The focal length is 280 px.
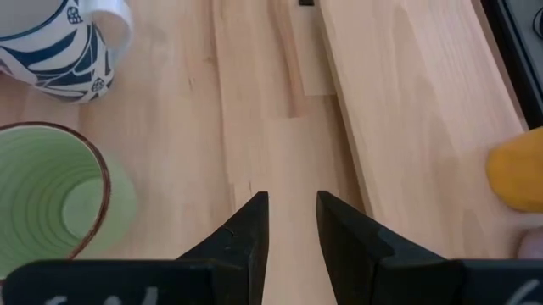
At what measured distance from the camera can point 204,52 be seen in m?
0.306

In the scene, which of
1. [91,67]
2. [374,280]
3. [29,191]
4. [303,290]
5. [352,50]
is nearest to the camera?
[374,280]

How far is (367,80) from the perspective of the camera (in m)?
0.278

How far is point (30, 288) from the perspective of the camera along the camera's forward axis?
36 millimetres

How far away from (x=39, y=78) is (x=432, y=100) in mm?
346

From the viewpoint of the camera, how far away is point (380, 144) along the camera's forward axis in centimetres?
26.1

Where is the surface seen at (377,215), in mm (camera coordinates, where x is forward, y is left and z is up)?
(241, -95, -53)

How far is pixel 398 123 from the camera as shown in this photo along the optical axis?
270 millimetres

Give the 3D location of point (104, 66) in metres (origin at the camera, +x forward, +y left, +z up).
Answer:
(0.240, 0.144, 0.077)

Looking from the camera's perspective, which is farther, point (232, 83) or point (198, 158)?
point (232, 83)

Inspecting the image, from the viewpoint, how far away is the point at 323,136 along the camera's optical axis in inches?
11.88

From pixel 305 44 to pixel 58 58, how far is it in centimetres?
24.4

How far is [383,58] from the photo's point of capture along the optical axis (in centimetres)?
28.8

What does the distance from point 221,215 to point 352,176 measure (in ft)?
0.467

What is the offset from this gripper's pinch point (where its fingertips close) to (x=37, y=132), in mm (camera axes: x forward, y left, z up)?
(56, 150, 32)

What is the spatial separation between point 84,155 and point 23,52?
7.4 cm

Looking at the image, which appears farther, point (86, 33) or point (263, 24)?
point (263, 24)

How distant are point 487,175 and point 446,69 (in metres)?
0.119

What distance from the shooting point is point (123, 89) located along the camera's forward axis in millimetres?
279

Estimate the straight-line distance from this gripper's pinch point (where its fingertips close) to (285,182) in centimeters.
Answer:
17.2

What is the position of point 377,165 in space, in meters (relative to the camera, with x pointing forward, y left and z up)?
(0.254, -0.099, -0.010)

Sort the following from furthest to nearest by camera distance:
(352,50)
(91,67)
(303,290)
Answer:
(352,50)
(303,290)
(91,67)

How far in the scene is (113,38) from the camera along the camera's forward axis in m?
0.292

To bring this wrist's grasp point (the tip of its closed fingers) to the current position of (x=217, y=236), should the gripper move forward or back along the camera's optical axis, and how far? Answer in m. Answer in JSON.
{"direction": "back", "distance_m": 0.040}

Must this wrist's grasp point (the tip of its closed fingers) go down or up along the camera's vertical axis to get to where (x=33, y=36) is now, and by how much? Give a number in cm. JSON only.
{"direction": "up", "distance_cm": 9.3}

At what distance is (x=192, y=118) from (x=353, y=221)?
0.236 meters

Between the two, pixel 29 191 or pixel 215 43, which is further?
pixel 215 43
